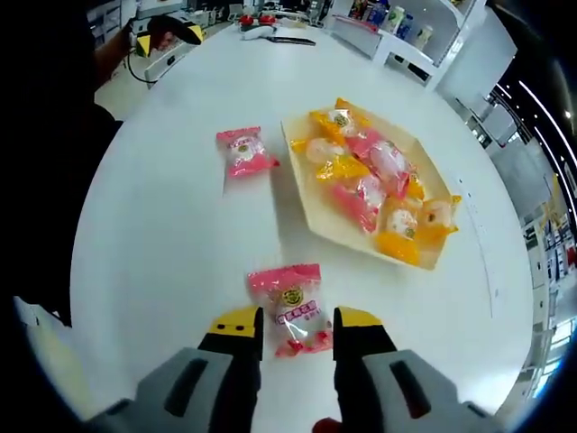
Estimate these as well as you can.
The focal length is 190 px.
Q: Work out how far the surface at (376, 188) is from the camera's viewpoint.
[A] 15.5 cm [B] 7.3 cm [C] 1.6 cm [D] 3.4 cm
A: [A]
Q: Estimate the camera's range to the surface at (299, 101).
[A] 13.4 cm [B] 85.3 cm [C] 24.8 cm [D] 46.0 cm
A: [C]
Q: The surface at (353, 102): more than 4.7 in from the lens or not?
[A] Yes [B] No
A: [A]
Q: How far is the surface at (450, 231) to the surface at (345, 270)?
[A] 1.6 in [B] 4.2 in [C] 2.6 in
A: [B]
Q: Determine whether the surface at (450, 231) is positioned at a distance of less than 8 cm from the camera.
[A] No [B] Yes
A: [A]
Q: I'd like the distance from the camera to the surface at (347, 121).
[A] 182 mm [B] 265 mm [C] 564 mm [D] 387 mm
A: [A]
